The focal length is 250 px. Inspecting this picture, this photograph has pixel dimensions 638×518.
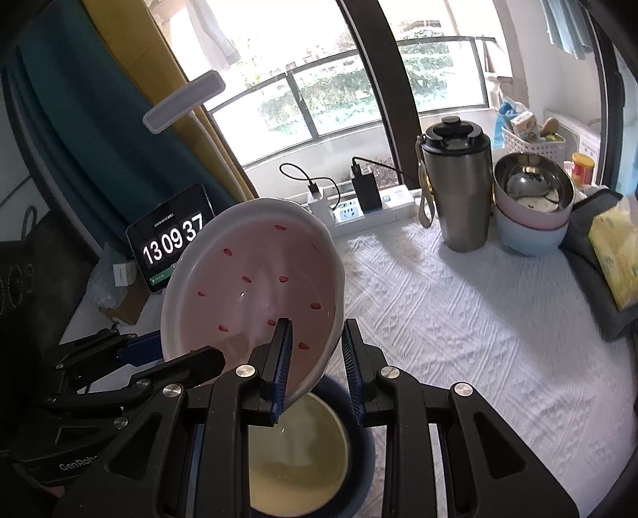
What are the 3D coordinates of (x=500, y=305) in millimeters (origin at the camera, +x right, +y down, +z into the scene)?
(211, 51, 218)

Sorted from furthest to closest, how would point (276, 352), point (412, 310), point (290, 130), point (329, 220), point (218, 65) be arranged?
1. point (290, 130)
2. point (218, 65)
3. point (329, 220)
4. point (412, 310)
5. point (276, 352)

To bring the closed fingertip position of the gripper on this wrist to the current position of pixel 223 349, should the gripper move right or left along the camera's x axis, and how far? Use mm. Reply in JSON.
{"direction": "left", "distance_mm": 62}

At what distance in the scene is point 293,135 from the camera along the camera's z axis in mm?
1785

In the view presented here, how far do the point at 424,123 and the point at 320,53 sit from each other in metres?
0.910

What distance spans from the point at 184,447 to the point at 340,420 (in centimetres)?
12.6

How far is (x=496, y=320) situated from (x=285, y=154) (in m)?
1.948

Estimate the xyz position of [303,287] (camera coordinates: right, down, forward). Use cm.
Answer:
(-0.8, 1.6, 15.0)

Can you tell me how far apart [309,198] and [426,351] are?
28.7 cm

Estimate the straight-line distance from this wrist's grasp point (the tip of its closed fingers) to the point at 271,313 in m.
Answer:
0.042

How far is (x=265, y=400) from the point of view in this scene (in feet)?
0.229

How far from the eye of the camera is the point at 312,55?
4.298 feet

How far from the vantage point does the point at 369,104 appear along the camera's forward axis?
1565mm

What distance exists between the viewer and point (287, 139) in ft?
5.928

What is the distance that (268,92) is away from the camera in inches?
59.99

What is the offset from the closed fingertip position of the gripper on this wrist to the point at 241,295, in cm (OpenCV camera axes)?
(-5.2, -1.3, 3.3)

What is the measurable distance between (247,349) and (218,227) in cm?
8.2

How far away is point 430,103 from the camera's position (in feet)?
4.882

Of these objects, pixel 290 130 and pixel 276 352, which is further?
pixel 290 130

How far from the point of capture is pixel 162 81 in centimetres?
28.2

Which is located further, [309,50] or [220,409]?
[309,50]

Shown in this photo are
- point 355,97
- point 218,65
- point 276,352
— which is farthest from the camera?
point 355,97

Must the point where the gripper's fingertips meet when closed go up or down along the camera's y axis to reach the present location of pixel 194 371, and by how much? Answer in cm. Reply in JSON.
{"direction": "down", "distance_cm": 2.0}

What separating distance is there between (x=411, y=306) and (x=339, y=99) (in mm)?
1805

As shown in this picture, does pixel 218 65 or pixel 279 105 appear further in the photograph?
pixel 279 105

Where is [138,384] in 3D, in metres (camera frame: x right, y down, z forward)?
(-0.080, 0.056, 0.079)

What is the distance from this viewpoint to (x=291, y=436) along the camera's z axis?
206 mm
